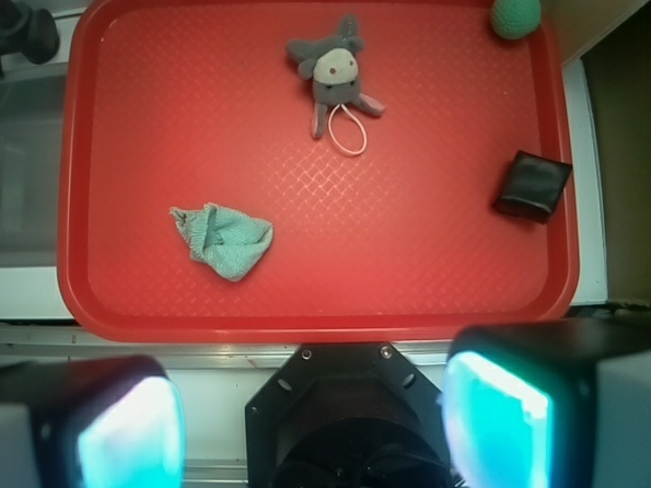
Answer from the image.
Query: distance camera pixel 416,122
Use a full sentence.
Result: Measured from the camera, pixel 416,122 is 0.306m away.
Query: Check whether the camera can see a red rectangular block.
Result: No
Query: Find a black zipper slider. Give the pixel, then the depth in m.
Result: This photo doesn't show any black zipper slider.
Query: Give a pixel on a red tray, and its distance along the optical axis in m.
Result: 314,317, 0.287m
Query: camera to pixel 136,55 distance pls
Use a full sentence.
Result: Pixel 136,55 has a depth from the camera of 0.303m.
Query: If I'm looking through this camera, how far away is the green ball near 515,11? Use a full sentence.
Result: The range from the camera to the green ball near 515,11 is 0.283m.
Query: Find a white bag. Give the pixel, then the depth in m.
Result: I don't see any white bag in this image.
